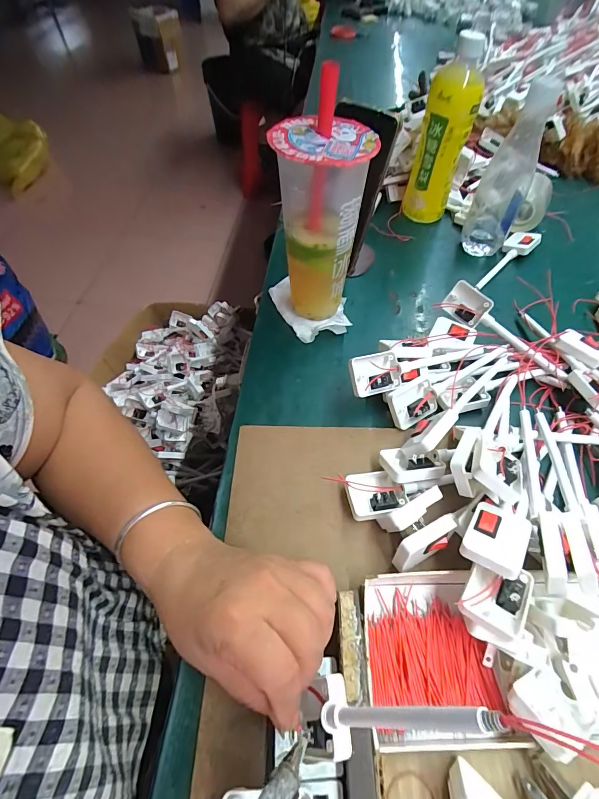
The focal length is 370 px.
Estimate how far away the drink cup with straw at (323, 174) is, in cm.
37.8
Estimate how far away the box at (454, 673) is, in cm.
24.9
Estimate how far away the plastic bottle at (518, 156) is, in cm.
47.7
